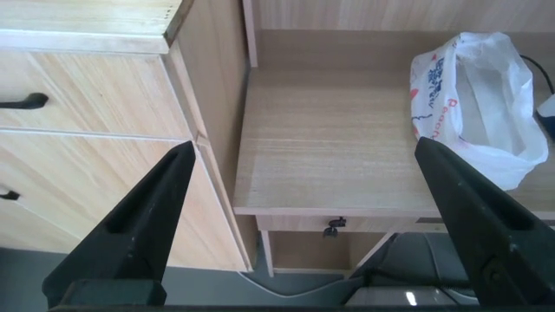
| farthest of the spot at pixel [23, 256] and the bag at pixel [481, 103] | The spot at pixel [23, 256] |
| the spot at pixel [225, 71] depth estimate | 45.9 cm |
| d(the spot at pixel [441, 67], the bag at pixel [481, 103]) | 13.6 cm |
